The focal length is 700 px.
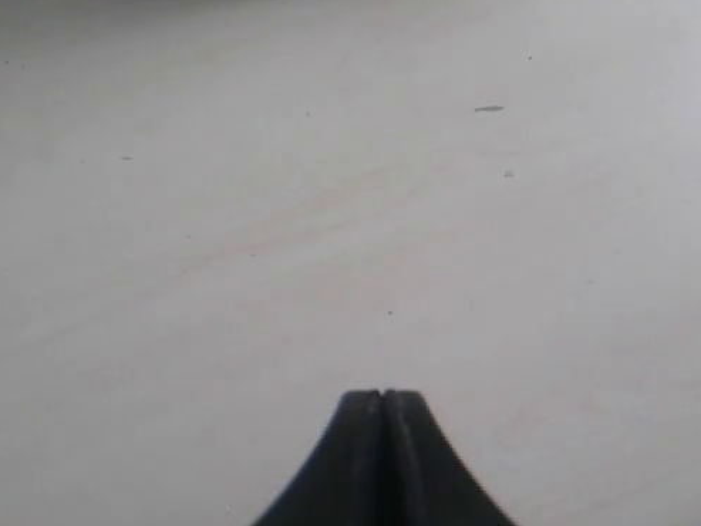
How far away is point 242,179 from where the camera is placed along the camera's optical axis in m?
0.307

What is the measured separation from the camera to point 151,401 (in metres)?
0.291

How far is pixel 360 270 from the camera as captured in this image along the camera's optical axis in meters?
0.308

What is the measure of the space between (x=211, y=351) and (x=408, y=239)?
0.098 metres

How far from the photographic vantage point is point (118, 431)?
0.944 feet

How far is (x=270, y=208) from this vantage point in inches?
12.10

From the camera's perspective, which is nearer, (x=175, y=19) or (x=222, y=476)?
(x=222, y=476)

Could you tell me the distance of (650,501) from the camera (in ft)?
1.017

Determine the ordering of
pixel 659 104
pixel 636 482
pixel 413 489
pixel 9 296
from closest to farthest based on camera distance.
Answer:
pixel 413 489 < pixel 9 296 < pixel 636 482 < pixel 659 104

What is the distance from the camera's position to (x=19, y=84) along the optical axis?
11.87 inches

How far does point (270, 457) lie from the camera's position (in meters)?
0.293

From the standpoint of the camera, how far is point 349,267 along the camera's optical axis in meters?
0.308

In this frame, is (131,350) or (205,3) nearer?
(131,350)

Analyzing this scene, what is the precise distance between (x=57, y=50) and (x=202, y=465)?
185mm

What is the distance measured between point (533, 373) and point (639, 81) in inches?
6.00

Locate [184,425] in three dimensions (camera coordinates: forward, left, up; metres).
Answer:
(0.291, 0.068, -0.066)

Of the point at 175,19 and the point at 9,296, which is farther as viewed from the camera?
the point at 175,19

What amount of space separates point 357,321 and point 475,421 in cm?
6.8

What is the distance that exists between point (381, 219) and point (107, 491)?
0.158m

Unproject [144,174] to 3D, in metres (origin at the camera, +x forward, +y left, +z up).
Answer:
(0.303, 0.087, 0.038)

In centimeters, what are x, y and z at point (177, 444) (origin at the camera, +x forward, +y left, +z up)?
(29.0, 7.0, -7.4)

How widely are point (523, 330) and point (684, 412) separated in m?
0.084

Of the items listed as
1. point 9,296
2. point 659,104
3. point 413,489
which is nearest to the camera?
point 413,489
